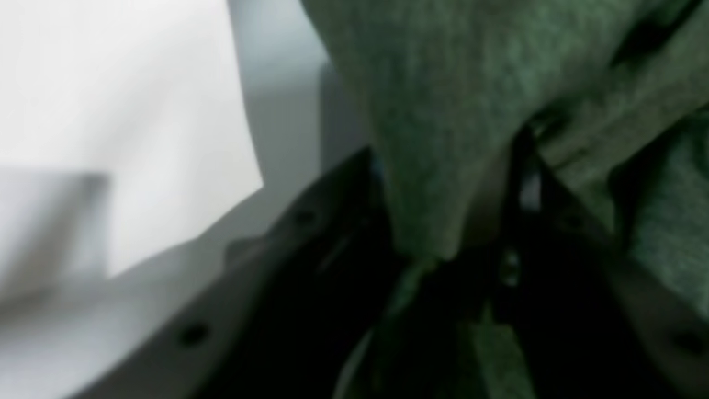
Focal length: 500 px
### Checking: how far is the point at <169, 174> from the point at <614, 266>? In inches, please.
Looks like 3.1in.

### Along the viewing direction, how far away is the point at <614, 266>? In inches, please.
The depth is 2.8in.

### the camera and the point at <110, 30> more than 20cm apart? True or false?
False.

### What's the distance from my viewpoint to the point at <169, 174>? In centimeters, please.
Depth: 9.9cm.

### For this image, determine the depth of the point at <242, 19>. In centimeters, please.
Somewhere near 9.7cm.

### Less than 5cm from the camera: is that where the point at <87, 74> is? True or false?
False.

